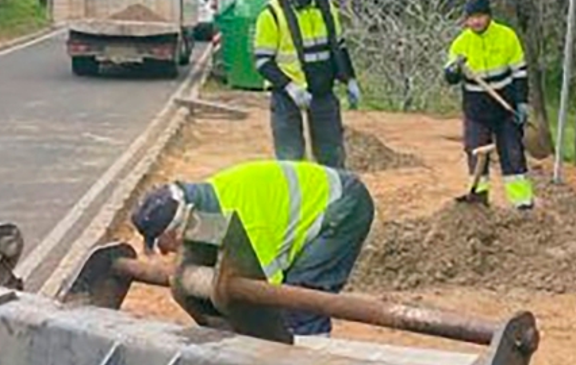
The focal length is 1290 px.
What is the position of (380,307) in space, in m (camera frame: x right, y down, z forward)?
(0.19, 0.26, 2.64)

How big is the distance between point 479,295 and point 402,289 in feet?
1.53

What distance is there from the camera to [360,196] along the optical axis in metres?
4.80

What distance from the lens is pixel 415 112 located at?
1834 cm

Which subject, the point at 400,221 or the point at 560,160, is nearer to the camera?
the point at 400,221

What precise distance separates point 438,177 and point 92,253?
29.6 ft

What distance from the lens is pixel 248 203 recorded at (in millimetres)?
4366

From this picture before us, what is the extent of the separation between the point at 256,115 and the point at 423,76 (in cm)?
320

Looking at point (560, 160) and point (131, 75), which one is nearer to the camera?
point (560, 160)

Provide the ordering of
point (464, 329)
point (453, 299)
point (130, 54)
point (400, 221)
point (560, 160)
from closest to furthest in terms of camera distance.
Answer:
point (464, 329)
point (453, 299)
point (400, 221)
point (560, 160)
point (130, 54)

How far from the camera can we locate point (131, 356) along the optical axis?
2.84 meters

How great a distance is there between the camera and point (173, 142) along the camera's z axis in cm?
1411

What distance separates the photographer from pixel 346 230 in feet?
15.6

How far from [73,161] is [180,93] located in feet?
22.9

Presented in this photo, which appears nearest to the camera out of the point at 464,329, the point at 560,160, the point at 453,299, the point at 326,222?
the point at 464,329

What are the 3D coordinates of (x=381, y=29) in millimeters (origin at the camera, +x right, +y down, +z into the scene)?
(1372, -2241, 18747)

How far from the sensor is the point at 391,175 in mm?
12153

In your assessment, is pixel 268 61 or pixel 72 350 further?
pixel 268 61

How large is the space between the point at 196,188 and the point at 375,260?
3987mm

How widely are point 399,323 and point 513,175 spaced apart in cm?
713

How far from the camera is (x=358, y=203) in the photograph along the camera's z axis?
188 inches

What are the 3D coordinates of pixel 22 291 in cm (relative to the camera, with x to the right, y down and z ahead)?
(-67, 27, 326)

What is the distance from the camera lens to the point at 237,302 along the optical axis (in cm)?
283
